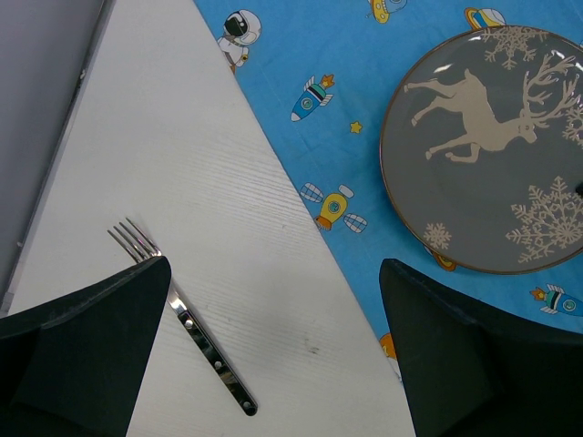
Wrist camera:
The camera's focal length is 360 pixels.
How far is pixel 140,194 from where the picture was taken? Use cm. About 33.7 centimetres
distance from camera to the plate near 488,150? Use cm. About 33.7 centimetres
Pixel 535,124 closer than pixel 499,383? No
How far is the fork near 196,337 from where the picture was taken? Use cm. About 32.3 centimetres
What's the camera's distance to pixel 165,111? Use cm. About 34.0 centimetres
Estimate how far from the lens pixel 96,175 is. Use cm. About 33.8 centimetres
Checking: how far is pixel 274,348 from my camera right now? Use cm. About 33.3 centimetres
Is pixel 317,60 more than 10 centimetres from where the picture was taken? Yes
